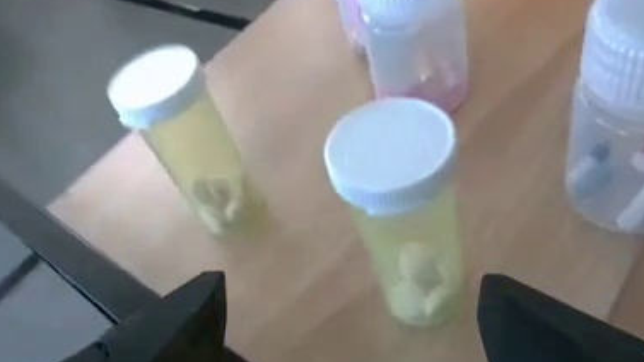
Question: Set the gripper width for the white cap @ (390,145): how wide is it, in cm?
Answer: 2.6

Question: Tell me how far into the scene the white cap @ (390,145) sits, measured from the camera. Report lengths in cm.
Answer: 11.2

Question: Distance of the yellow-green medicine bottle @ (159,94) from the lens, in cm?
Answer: 14.7

